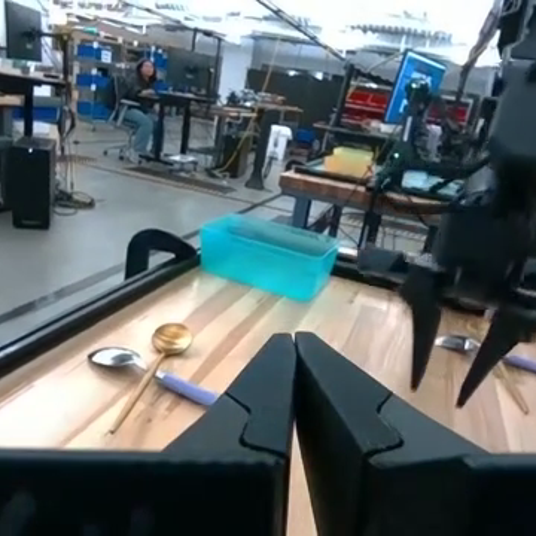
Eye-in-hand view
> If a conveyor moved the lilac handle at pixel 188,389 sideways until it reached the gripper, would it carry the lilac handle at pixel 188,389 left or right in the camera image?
right
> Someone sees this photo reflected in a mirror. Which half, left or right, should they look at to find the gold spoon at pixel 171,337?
right
